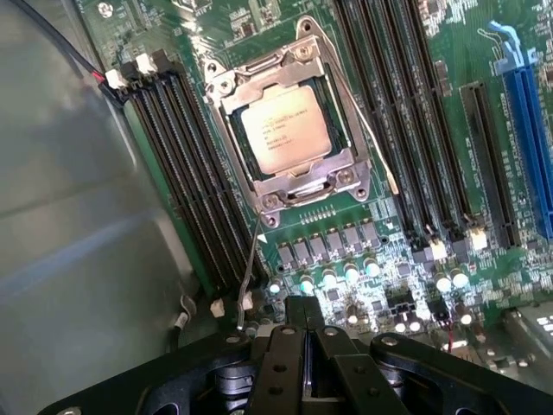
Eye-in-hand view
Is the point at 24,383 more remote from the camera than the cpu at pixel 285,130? no
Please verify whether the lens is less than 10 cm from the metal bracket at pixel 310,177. no
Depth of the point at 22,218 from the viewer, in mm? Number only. 132
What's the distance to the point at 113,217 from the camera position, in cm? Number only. 17.9
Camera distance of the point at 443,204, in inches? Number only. 7.5
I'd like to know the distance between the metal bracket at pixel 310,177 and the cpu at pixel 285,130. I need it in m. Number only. 0.029
